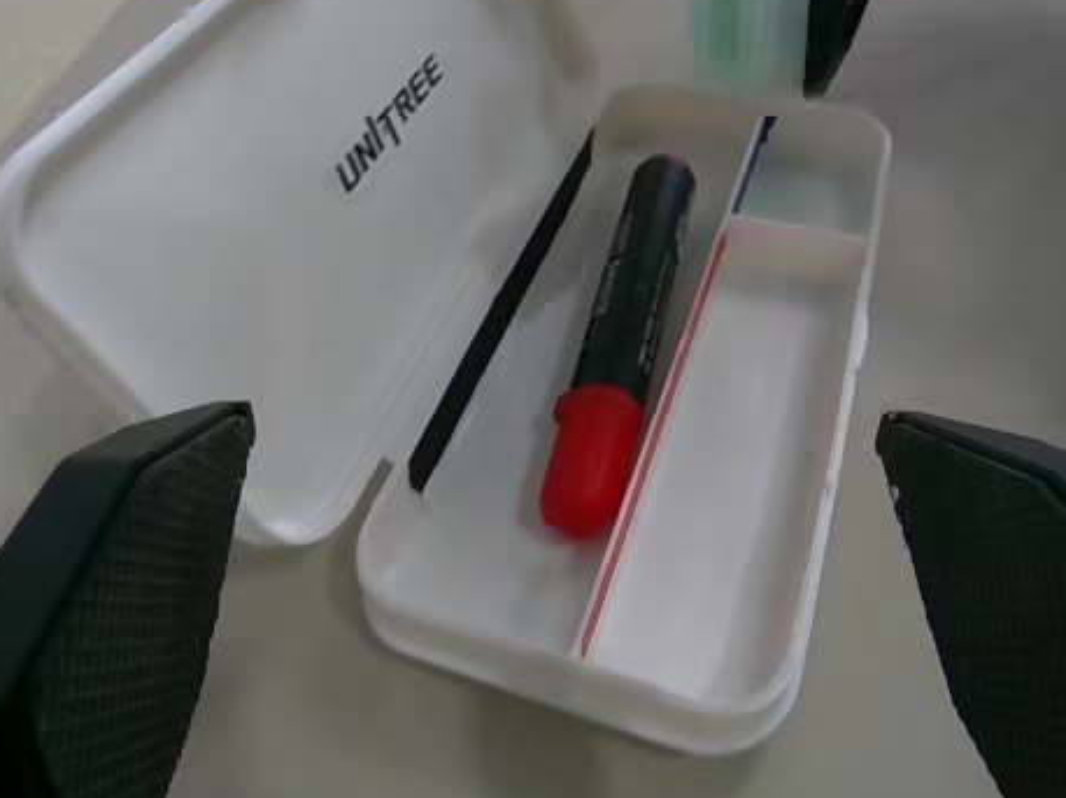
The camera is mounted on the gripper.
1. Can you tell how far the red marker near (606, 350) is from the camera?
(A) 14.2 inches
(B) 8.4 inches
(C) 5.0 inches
(B)
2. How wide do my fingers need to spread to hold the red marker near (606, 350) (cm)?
1.8 centimeters
